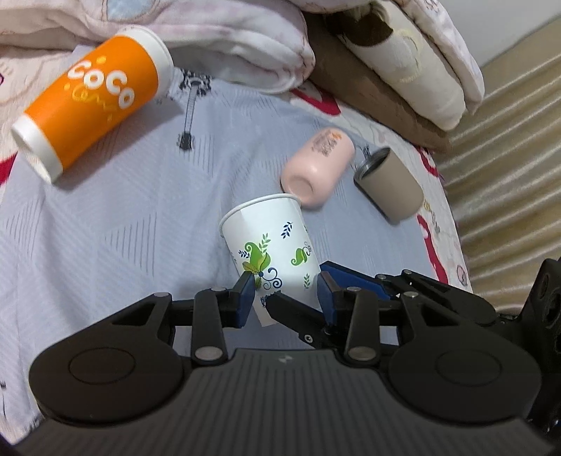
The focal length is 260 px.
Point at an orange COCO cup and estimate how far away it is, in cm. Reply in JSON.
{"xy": [91, 102], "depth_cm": 13.1}
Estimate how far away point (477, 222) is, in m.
0.874
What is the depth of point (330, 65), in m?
0.428
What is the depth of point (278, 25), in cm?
25.1
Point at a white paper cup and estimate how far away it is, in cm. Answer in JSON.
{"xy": [274, 241], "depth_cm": 15.9}
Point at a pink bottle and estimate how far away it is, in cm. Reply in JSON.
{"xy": [317, 164], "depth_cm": 25.3}
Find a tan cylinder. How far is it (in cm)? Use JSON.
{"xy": [389, 185], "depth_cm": 34.7}
